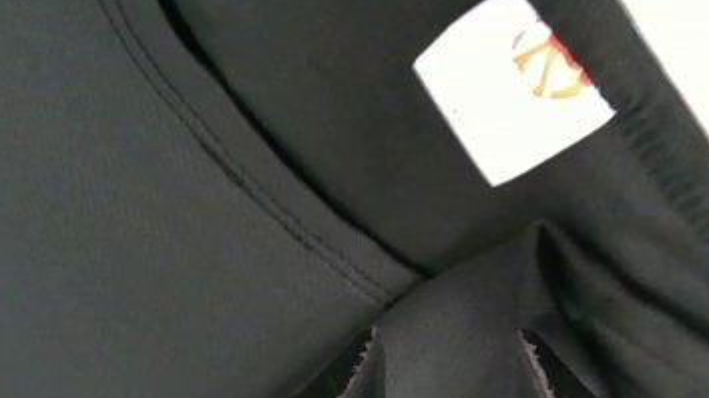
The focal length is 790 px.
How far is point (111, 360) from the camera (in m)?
0.200
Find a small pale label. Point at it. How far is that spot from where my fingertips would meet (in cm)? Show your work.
Where the fingertips would meet: pixel (450, 341), depth ~ 14.9 cm
Small pale label: pixel (503, 81), depth ~ 13.7 cm
Forward = object depth - fingertip depth = 13.7 - 14.9 = -1.2 cm
Right of the fingertips ~ 0.9 cm
Down from the fingertips ~ -4.7 cm
Distance = sqrt(forward**2 + right**2 + down**2) = sqrt((-1.2)**2 + 0.9**2 + (-4.7)**2) = 4.9 cm
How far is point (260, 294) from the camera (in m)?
0.177
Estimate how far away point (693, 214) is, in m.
0.147
